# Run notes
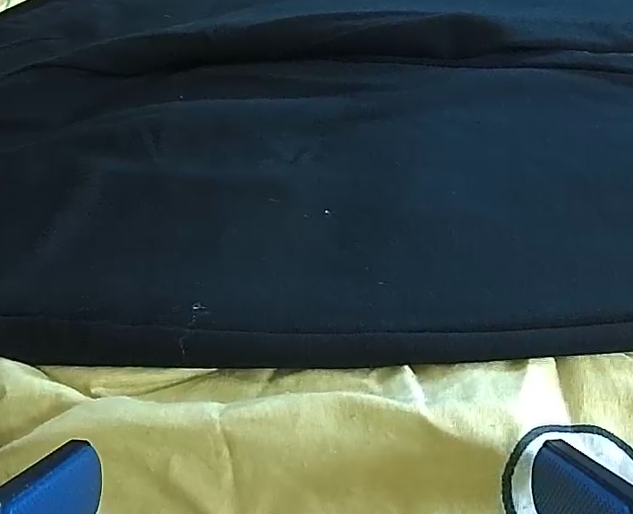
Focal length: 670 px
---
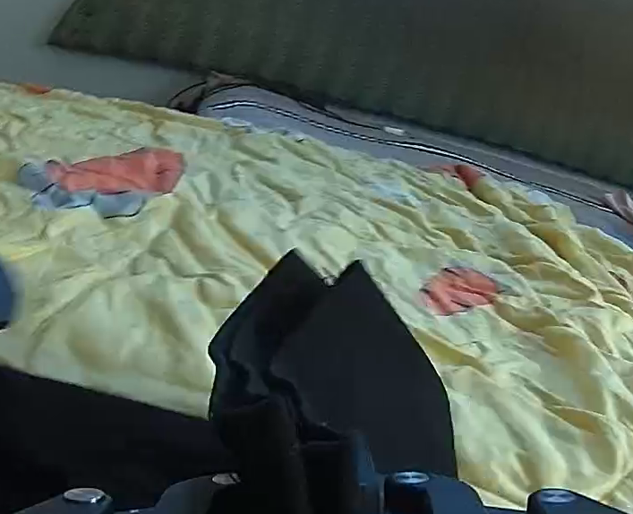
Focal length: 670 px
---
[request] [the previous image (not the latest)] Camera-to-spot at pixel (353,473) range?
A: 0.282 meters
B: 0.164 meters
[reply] B
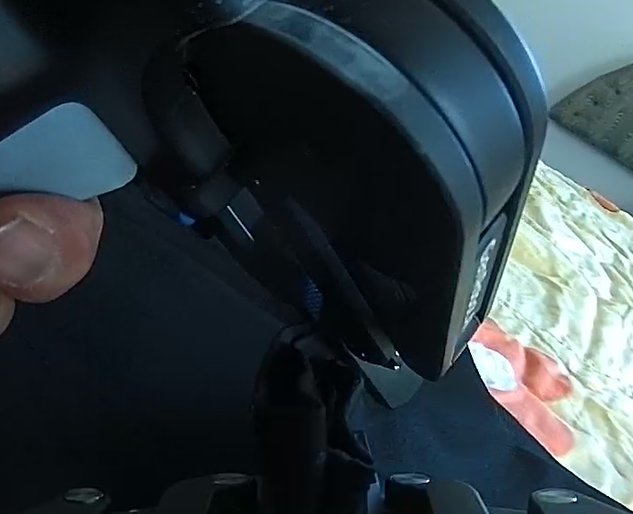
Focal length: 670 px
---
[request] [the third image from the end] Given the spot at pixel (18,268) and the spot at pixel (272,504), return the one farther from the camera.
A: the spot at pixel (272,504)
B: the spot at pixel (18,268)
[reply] B
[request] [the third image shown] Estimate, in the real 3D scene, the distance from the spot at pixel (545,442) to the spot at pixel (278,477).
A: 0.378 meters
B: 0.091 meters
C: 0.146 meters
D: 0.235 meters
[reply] C
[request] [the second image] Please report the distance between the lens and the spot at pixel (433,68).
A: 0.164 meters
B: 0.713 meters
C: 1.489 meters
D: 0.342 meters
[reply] C
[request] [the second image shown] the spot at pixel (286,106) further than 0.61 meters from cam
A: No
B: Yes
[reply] B
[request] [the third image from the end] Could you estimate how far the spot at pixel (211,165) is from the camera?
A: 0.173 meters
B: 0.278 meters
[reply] B
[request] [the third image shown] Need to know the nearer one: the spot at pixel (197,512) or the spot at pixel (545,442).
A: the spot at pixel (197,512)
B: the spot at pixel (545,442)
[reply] A
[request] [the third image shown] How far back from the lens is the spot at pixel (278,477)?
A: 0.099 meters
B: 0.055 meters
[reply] A
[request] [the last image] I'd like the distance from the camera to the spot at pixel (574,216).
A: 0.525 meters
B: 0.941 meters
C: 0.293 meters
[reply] A
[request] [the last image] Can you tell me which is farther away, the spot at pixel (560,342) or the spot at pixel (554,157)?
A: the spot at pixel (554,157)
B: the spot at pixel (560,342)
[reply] A
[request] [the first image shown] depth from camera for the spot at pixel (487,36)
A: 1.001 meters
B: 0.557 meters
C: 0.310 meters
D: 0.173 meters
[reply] C
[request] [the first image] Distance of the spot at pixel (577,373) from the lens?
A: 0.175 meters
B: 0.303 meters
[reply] A
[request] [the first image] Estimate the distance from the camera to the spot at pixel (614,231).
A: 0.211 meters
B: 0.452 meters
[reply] A
